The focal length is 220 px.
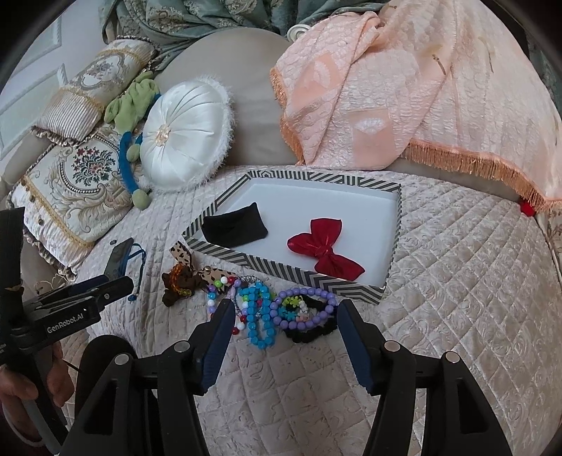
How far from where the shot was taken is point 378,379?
0.06 metres

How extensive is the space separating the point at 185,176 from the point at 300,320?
0.51 m

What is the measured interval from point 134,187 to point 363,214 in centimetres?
70.4

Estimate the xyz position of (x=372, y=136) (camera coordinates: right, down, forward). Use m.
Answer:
(0.196, -0.245, 0.397)

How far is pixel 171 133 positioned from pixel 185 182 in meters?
0.17

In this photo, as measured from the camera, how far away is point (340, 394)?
0.17m

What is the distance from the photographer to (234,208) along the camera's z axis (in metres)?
0.44

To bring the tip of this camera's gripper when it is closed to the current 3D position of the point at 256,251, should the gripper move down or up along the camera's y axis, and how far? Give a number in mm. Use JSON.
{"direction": "up", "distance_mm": 33}

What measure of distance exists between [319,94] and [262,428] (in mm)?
583

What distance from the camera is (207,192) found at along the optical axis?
0.53 meters

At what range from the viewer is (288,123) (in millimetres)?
464

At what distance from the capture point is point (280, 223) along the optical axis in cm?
36.6

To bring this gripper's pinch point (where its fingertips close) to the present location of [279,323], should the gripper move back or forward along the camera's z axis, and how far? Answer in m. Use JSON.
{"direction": "forward", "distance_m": 0.096}

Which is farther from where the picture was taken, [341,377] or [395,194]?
[395,194]

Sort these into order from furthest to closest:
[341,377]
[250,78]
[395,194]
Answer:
[250,78] > [395,194] > [341,377]

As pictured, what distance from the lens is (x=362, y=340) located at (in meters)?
0.08

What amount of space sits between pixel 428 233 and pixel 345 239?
0.462 feet

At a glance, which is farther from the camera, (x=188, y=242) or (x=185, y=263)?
(x=188, y=242)

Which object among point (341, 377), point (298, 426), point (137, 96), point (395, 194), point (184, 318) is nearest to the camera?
point (298, 426)

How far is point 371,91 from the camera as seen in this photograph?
347 millimetres

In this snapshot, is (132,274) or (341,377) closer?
(341,377)

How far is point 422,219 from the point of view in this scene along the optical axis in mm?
313

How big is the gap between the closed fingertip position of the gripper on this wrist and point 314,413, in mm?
124

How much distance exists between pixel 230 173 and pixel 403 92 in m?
0.51

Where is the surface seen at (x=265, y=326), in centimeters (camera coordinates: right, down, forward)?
(-1.9, 8.4, 22.5)

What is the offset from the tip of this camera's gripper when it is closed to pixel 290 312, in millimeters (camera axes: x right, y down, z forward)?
(8, 34, 105)

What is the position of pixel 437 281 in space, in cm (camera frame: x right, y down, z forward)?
(20.3, 4.2, 23.1)
